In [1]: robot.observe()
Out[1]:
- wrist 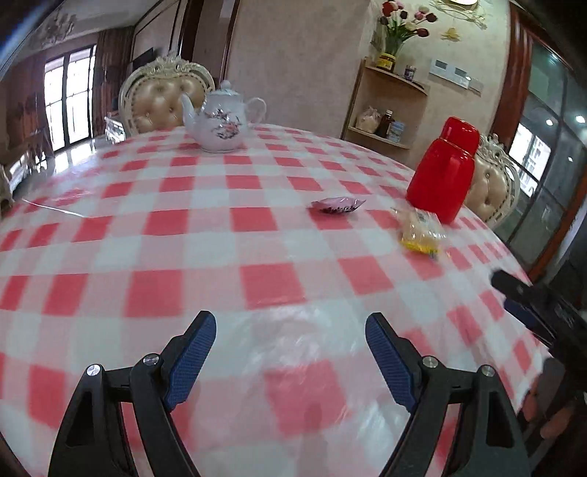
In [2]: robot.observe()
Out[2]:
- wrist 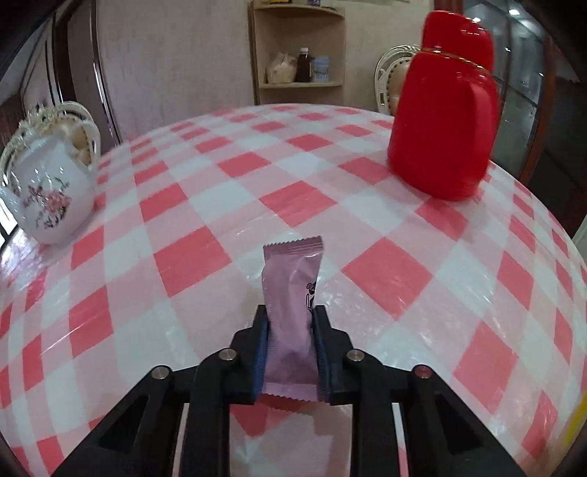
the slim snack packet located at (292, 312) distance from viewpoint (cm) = 11
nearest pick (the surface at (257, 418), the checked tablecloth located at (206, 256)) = surface at (257, 418)
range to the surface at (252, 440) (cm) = 9
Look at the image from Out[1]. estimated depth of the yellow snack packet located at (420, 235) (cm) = 29
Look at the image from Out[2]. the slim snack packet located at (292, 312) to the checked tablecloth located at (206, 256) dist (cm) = 10
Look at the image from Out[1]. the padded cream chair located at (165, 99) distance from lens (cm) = 83
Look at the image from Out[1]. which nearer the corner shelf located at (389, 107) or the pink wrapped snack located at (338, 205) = pink wrapped snack
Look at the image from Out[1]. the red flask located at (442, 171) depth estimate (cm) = 35
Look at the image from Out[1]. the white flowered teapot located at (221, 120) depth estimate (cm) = 41
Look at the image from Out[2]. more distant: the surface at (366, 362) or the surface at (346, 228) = surface at (346, 228)
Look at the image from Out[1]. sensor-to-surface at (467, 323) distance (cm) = 21
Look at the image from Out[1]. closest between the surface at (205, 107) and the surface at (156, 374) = surface at (156, 374)
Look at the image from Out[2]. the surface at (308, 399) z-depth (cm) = 9
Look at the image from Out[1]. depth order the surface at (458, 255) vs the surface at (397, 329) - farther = surface at (458, 255)
